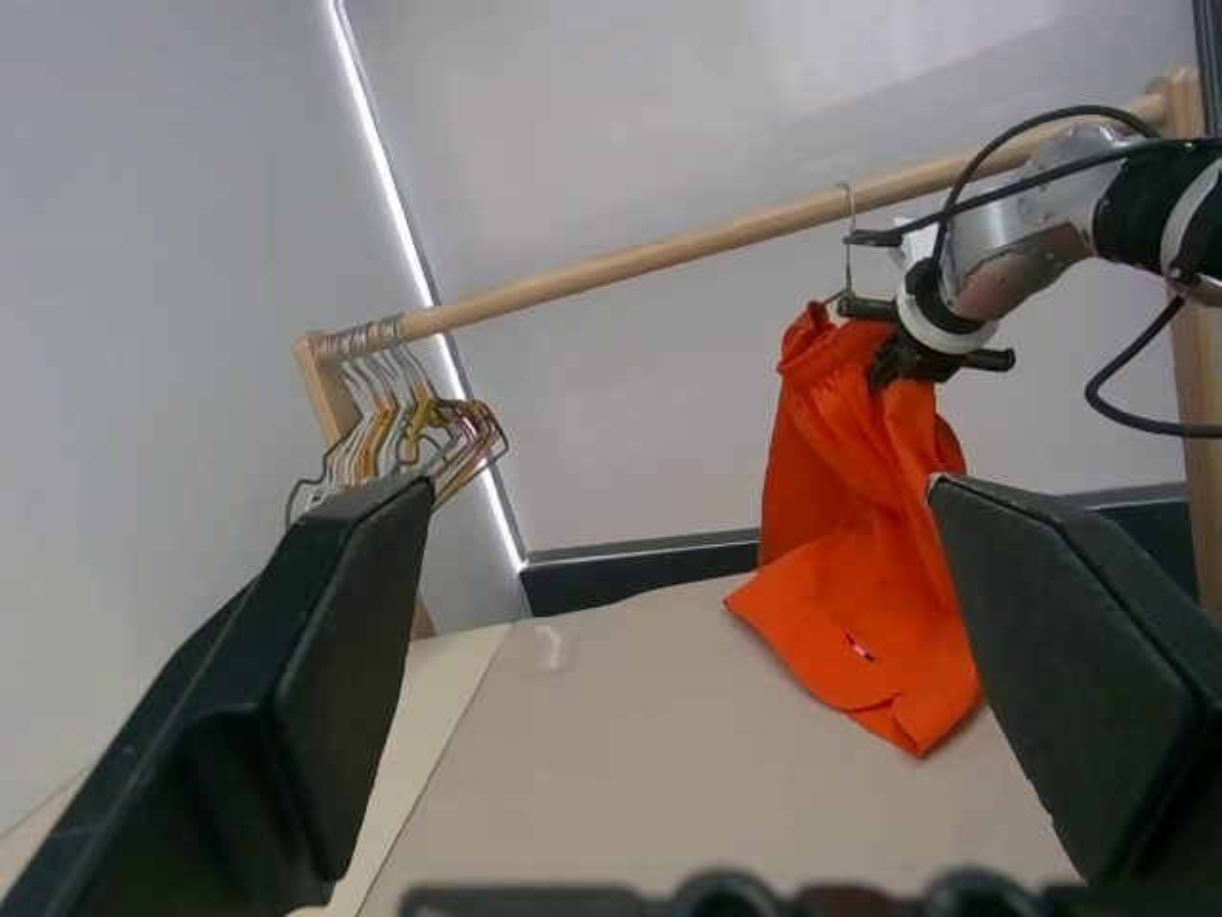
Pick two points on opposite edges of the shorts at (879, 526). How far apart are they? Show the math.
True size ≈ 22.6 cm
Edges: (840, 709), (911, 379)
Size in the image = sqrt((911 - 840)^2 + (709 - 379)^2) = 338 px
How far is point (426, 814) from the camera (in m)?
0.504
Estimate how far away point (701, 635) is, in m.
0.634
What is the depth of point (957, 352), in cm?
46.9
